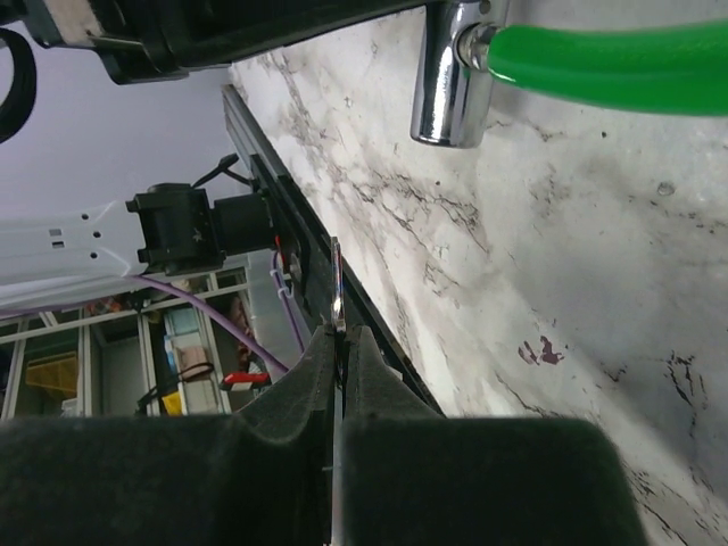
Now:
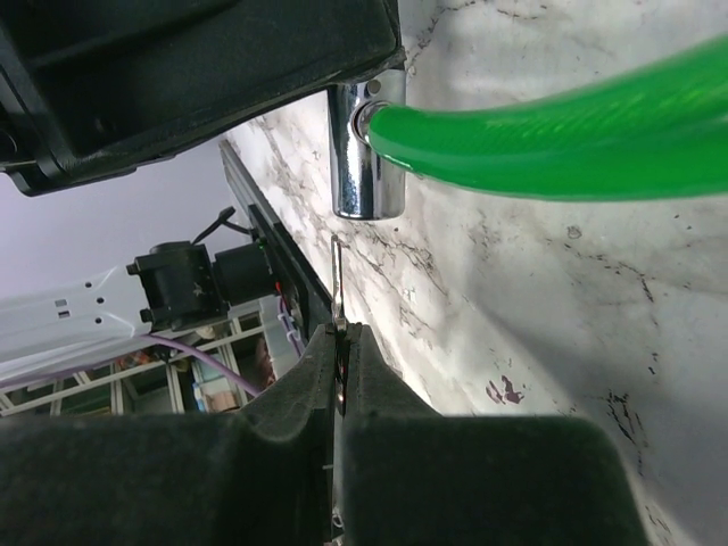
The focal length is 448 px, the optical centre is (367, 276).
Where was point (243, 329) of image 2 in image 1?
[221, 286]
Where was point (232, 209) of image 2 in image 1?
[235, 157]
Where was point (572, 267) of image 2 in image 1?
[655, 226]
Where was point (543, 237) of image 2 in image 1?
[624, 193]
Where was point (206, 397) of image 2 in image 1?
[176, 350]
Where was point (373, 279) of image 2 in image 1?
[398, 235]
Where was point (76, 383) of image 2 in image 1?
[43, 325]
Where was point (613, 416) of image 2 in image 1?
[671, 378]
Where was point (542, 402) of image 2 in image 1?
[584, 362]
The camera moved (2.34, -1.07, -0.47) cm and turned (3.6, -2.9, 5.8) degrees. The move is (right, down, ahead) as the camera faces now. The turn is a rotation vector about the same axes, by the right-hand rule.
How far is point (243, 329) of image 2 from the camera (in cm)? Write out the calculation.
In image 1: (221, 286)
Lens distortion: small
With the camera's turn undone = (221, 286) rotated by (-3.6, 2.9, -5.8) degrees = (248, 327)
Parallax in x = 248 - 243 = 5 px, too small to triangulate
Depth by eye ≈ 277.5 cm
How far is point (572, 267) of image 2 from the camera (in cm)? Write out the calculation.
In image 1: (655, 226)
Lens distortion: small
With the camera's turn undone = (655, 226) rotated by (-3.6, 2.9, -5.8) degrees = (680, 222)
Parallax in x = 680 - 572 = 108 px
Pixels from centre = 680 - 367 = 313 px
Depth = (focal length × move right - pixels from centre × move ahead) / parallax = (448 × 2.34 - 313 × (-0.47)) / 108 = (1048.32 - (-147.11)) / 108 = 1195.43 / 108 = 11.1 cm
